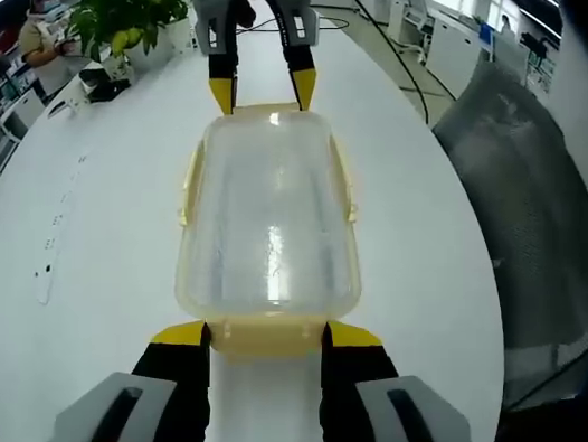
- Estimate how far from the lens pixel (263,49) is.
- around 45.7 cm
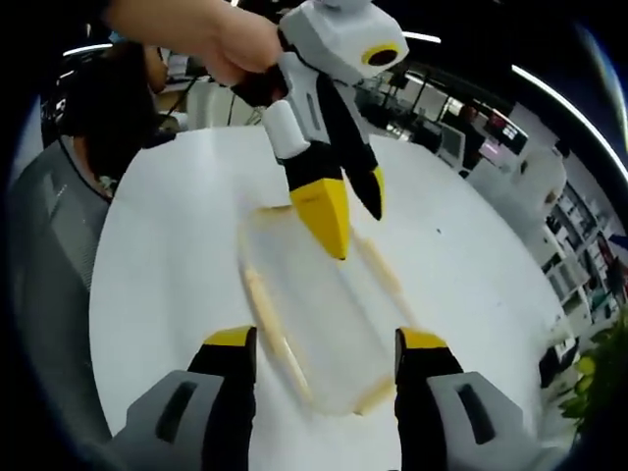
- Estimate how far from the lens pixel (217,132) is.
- around 44.5 cm
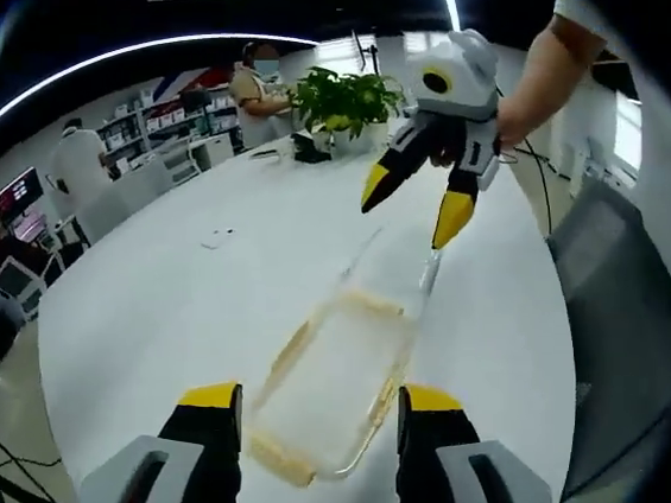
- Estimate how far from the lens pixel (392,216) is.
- around 44.5 cm
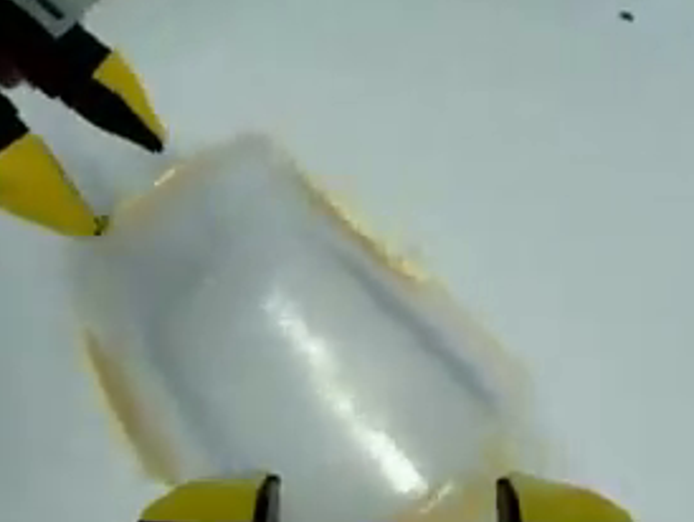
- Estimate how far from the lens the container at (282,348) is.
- around 25.1 cm
